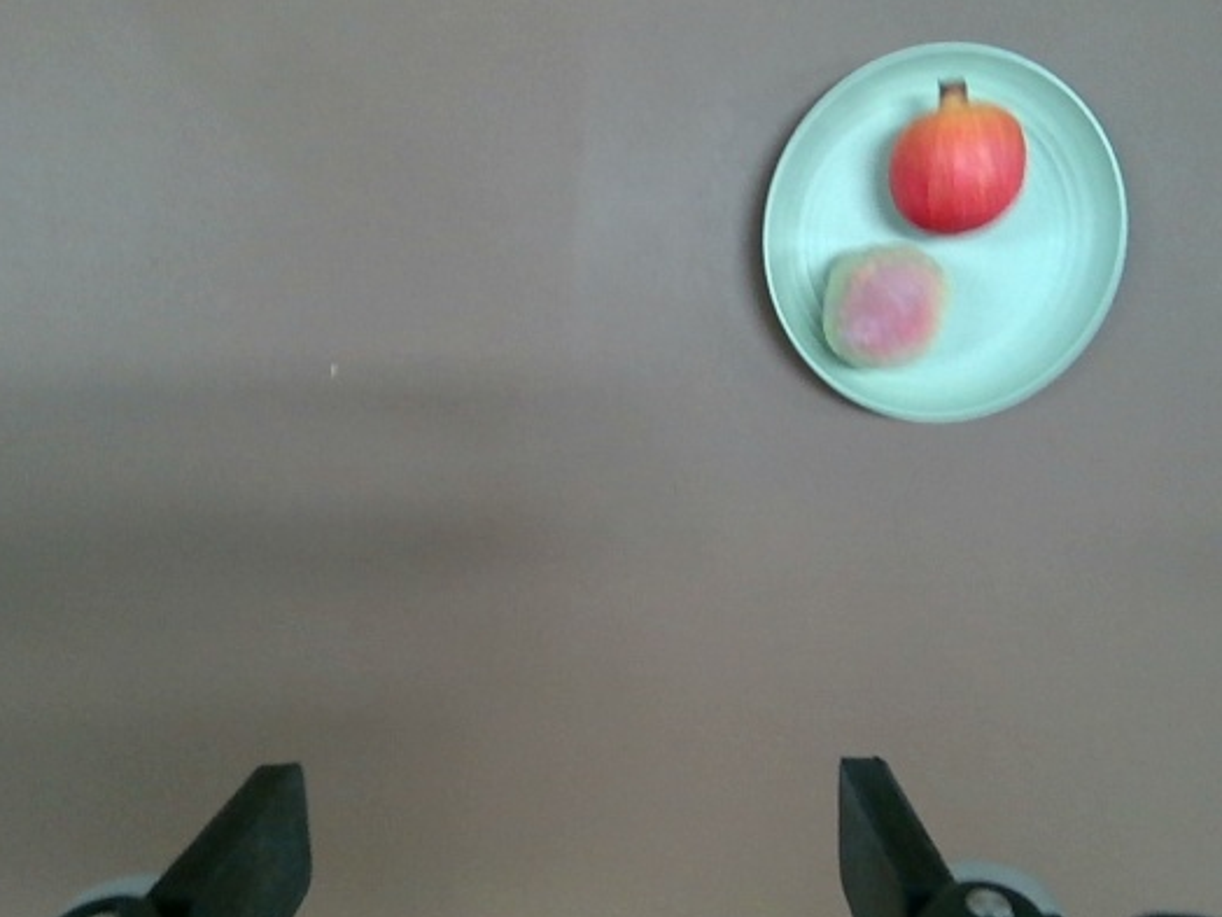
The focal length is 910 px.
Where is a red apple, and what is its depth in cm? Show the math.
Location: (957, 176)
Edge pixels: (909, 127), (1009, 204)
Size in pixels = sqrt((1009 - 909)^2 + (204 - 127)^2) = 126 px
Physical size ≈ 7.1 cm
Distance from the camera = focal length * physical size / size in pixels = 910 * 7.1 / 126 = 51.3 cm
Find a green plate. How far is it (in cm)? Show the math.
Location: (1034, 278)
Edge pixels: (945, 43), (945, 421)
Size in pixels = 421 - 43 = 378 px
Physical size ≈ 23.0 cm
Distance from the camera = focal length * physical size / size in pixels = 910 * 23.0 / 378 = 55.4 cm
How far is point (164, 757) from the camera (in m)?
0.623
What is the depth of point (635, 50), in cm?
54.8
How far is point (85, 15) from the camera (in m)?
0.543
